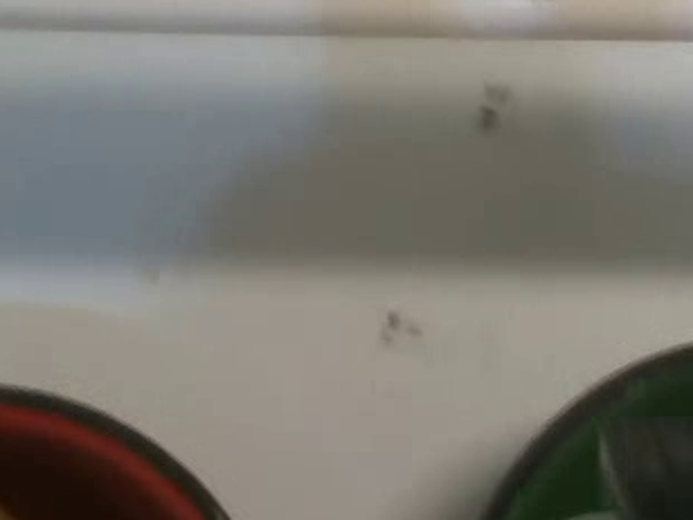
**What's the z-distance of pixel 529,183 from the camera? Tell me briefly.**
It's roughly 15.3in from the lens.

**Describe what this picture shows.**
A blurry close view of a pale, smudged surface with part of a round red container at the lower left and part of a round green one with something dark in it at the lower right.

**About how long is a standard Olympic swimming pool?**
An Olympic swimming pool is 50 metres long.

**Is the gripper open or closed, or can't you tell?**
Can't tell from this view

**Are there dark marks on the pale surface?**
Yes, there are a few small dark smudges on it.

